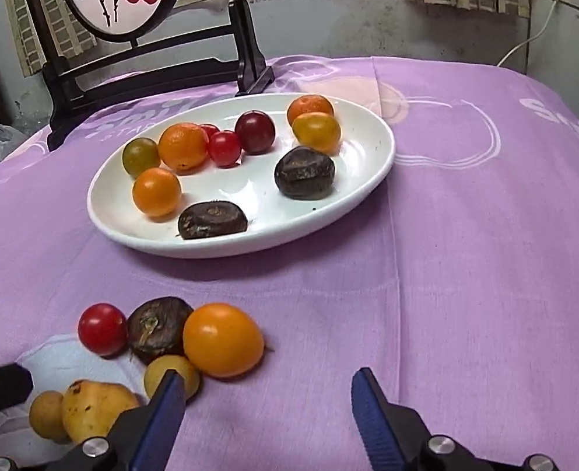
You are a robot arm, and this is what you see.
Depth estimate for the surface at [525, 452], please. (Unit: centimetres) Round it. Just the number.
11
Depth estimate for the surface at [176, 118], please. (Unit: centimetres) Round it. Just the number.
37
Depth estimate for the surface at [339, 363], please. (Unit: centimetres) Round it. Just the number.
16
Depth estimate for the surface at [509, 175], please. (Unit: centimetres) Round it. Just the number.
25
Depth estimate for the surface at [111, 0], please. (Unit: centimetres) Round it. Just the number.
40
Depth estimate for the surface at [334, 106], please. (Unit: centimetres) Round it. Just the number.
34
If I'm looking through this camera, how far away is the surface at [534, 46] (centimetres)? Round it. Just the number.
76
